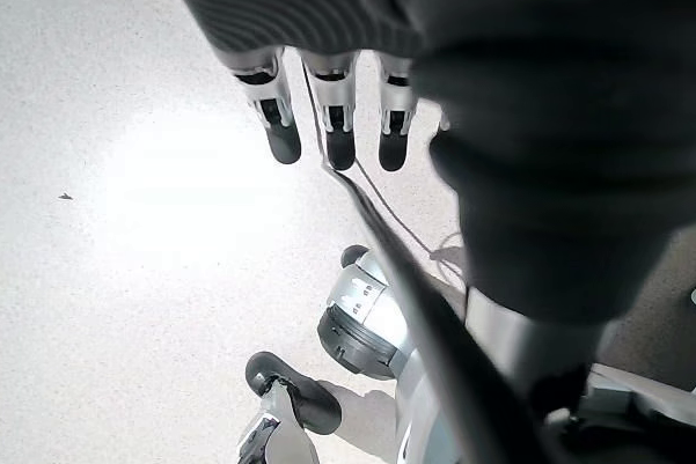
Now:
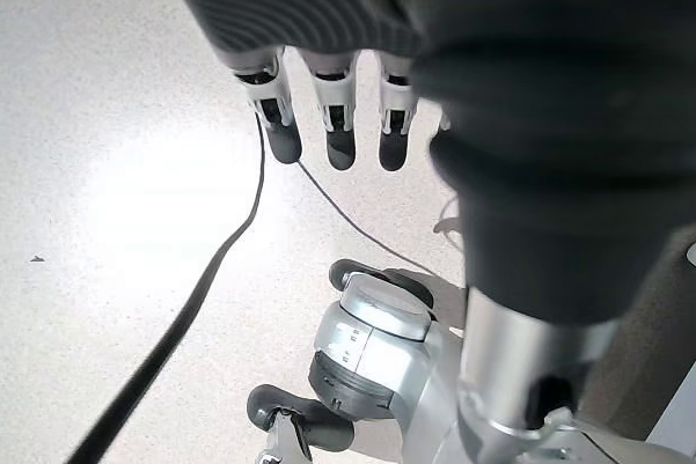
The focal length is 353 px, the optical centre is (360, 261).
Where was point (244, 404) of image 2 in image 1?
[242, 368]
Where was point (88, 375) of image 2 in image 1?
[93, 317]
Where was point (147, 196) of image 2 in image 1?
[181, 154]
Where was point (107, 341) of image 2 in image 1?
[117, 287]
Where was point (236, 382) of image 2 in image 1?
[236, 347]
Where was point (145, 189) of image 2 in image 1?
[180, 147]
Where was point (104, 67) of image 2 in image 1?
[162, 28]
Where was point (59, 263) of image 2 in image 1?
[86, 203]
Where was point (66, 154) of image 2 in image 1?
[112, 103]
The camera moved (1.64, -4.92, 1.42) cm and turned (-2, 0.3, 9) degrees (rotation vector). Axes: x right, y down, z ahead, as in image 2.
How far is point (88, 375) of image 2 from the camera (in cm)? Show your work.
Match in image 1: (93, 317)
Lens distortion: small
Corrected for the turn = (93, 317) rotated by (2, -0.3, -9) degrees = (103, 346)
Parallax in y = 346 − 375 = -29 px
Pixels from centre = 346 − 261 = 85 px
Depth = (focal length × move down − pixels from centre × move ahead) ÷ parallax = (353 × (-4.92) − 85 × 1.42) ÷ (-29) = (-1736.76 − 120.7) ÷ (-29) = -1857.46 ÷ (-29) = 64.1 cm
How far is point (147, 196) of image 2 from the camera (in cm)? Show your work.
Match in image 1: (181, 154)
Lens distortion: small
Corrected for the turn = (181, 154) rotated by (2, -0.3, -9) degrees = (161, 170)
Parallax in y = 170 − 196 = -26 px
Pixels from centre = 170 − 261 = -91 px
Depth = (focal length × move down − pixels from centre × move ahead) ÷ parallax = (353 × (-4.92) − (-91) × 1.42) ÷ (-26) = (-1736.76 − (-129.22)) ÷ (-26) = -1607.54 ÷ (-26) = 61.8 cm
